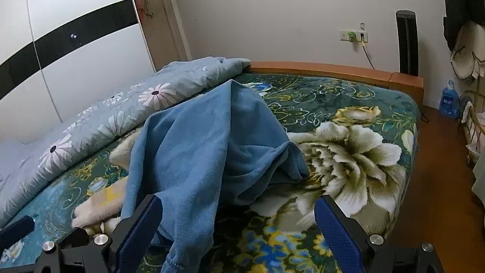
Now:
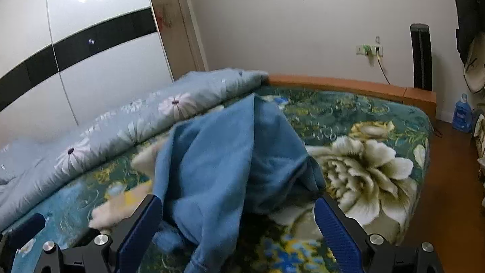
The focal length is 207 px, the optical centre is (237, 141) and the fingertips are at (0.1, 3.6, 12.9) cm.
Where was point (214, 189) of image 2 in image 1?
[188, 182]
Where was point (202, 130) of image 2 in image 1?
[177, 119]
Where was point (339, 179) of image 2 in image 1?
[324, 166]
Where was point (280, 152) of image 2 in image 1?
[259, 139]
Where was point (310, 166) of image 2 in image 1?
[292, 153]
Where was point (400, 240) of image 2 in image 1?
[390, 229]
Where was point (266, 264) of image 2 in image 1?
[250, 258]
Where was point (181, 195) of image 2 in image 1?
[155, 189]
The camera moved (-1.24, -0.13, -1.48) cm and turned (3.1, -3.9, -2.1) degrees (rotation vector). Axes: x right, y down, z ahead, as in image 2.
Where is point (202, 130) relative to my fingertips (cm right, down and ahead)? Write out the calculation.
In image 1: (177, 119)
Lens distortion: small
Corrected for the turn = (177, 119) rotated by (-3.1, 3.9, 2.1) degrees = (193, 129)
Parallax in x = 193 − 202 = -9 px, too small to triangulate
Depth by eye ≈ 31.7 cm
Right of the camera = (x − centre x) × depth ÷ focal length = (202 − 237) × 31.7 ÷ 207 = -5.4 cm
Down from the camera = (y − centre y) × depth ÷ focal length = (130 − 141) × 31.7 ÷ 207 = -1.7 cm
From the fingertips = (right, down, depth) − fingertips = (-5.4, -1.7, 31.7) − (0.1, 3.6, 12.9) = (-5.5, -5.3, 18.8) cm
Between the fingers? no
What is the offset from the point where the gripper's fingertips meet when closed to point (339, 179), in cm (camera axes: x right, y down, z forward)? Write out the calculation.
In image 1: (324, 166)
Lens distortion: too large to triangulate
Depth by eye ≈ 29.4 cm
Right of the camera ≈ 16.2 cm
Down from the camera ≈ 6.0 cm
From the fingertips = (right, down, depth) − fingertips = (16.2, 6.0, 29.4) − (0.1, 3.6, 12.9) = (16.1, 2.4, 16.5) cm
Between the fingers? no
